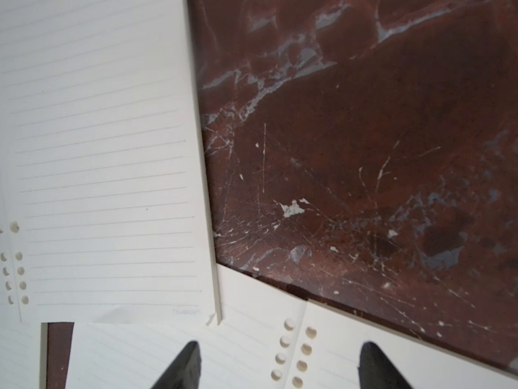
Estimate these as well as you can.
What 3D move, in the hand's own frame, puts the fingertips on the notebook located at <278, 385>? 0.002 m left, 0.068 m down, 0.030 m forward.
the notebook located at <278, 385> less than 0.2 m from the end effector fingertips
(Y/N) Y.
